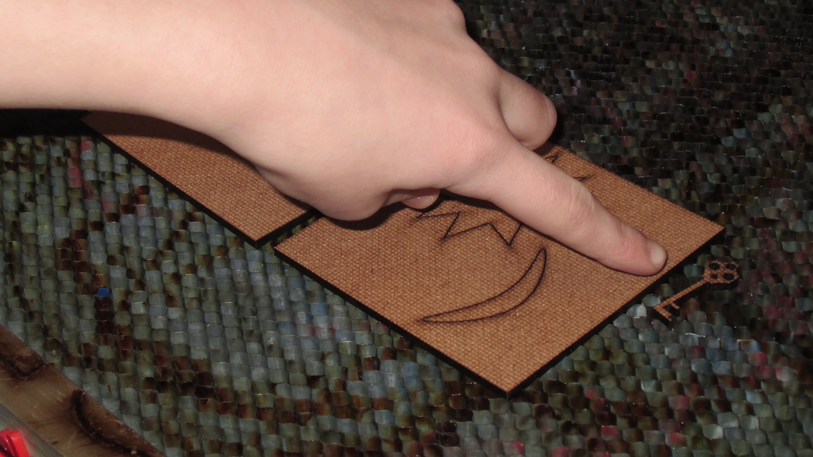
The distance from the camera to the laser-cut key shape is 439 millimeters.
The segment joining pixel 774,395 and the brown wooden board seen at 491,272 has a length of 89 millimeters.
The brown wooden board seen at 491,272 appears at a camera distance of 447 millimeters.
The estimated distance from pixel 562,336 to the laser-cut key shape seen at 709,277 is 50 millimeters.
In camera coordinates, pixel 774,395 has a depth of 410 millimeters.
Out of pixel 7,167 and pixel 212,113, the one further from the camera is pixel 7,167.
As the crow flies, pixel 212,113 to pixel 7,167 is 124 millimeters.
